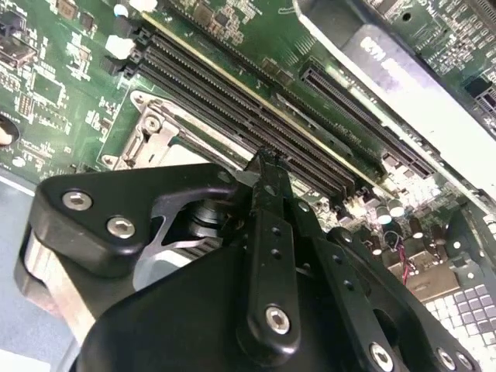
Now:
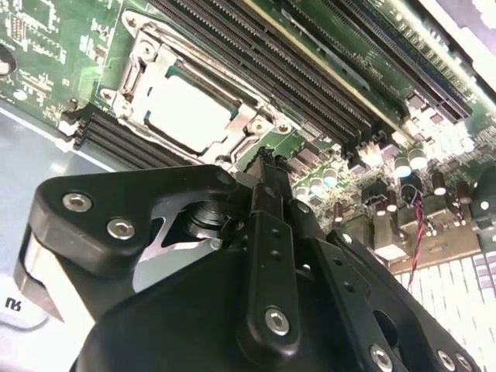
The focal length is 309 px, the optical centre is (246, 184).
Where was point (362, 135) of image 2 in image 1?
[347, 190]
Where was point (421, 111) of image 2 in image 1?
[395, 168]
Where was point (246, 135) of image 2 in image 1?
hidden
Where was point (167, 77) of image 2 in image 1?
[169, 145]
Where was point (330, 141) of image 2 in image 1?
[318, 195]
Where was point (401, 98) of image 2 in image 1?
[378, 157]
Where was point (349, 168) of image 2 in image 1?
[338, 219]
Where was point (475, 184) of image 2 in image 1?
[446, 226]
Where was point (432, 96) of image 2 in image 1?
[403, 157]
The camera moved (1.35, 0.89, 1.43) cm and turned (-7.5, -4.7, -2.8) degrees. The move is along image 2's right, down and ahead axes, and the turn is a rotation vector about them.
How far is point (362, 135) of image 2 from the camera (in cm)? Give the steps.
Same point in image 1: (347, 190)
Lens distortion: small
With the camera's turn undone = (347, 190) rotated by (7.5, 4.7, 2.8) degrees = (377, 155)
Parallax in y = 155 - 135 = 20 px
Pixels from centre = 155 - 184 = -29 px
Depth = (focal length * move down - pixels from centre * move ahead) / parallax = (309 * 0.89 - (-29) * 1.43) / 20 = (275.01 - (-41.47)) / 20 = 316.48 / 20 = 15.8 cm
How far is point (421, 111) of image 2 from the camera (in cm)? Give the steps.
Same point in image 1: (395, 168)
Lens distortion: small
With the camera's turn undone = (395, 168) rotated by (7.5, 4.7, 2.8) degrees = (432, 134)
Parallax in y = 134 - 111 = 23 px
Pixels from centre = 134 - 184 = -50 px
Depth = (focal length * move down - pixels from centre * move ahead) / parallax = (309 * 0.89 - (-50) * 1.43) / 23 = (275.01 - (-71.5)) / 23 = 346.51 / 23 = 15.1 cm
